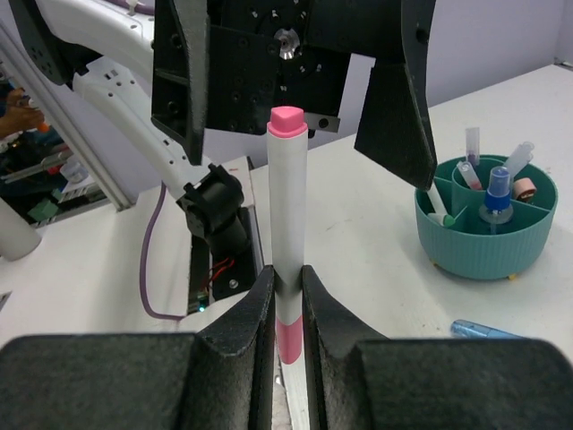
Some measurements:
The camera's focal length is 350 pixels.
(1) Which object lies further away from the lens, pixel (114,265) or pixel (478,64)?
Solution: Pixel (478,64).
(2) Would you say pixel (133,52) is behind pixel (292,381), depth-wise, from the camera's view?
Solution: No.
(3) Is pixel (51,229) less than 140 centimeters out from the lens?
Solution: Yes.
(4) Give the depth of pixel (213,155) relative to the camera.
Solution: About 80.0 centimeters.
